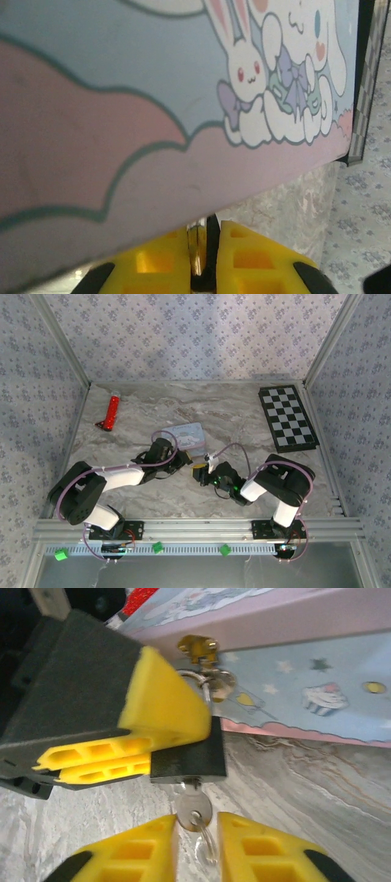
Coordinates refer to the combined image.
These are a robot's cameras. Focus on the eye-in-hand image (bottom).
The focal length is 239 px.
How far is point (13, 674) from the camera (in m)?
0.085
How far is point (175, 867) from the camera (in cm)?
8.7
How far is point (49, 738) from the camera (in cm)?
7.0
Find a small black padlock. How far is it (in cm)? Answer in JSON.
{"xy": [195, 756], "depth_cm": 9.5}
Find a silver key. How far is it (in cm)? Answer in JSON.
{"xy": [192, 803], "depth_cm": 9.9}
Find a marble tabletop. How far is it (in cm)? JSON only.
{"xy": [317, 790], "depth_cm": 12.0}
